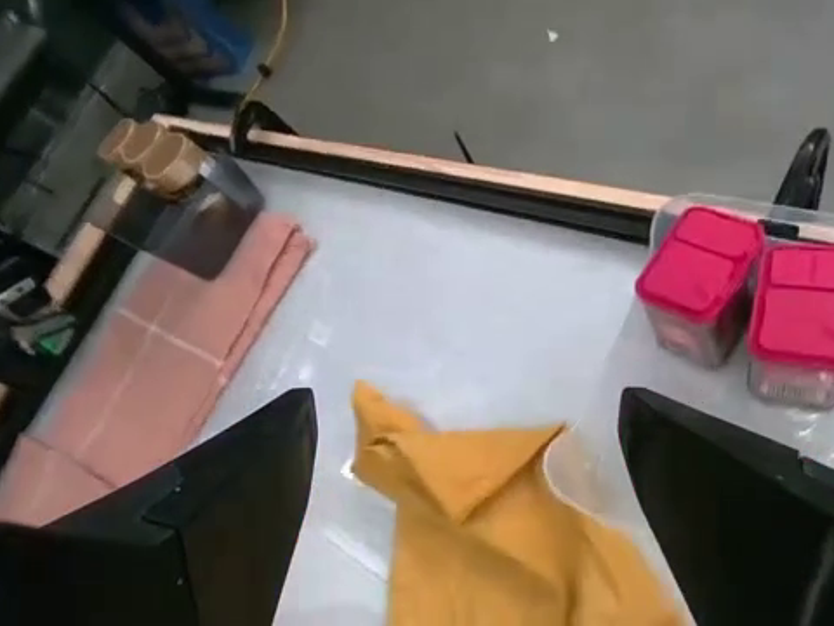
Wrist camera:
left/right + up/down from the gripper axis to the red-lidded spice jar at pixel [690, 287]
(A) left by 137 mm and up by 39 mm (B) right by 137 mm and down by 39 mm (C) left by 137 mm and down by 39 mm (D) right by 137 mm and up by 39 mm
B
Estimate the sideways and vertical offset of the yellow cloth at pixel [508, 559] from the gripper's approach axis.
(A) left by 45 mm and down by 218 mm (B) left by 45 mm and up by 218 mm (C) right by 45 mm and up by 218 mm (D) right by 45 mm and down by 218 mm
D
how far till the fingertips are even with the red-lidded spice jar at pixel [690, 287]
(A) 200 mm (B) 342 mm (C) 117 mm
A
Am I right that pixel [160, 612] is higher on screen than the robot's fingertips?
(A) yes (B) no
B
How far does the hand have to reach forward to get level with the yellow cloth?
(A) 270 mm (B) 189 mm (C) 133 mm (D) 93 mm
B
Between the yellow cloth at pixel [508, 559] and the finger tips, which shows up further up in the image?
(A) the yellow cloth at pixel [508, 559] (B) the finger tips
B
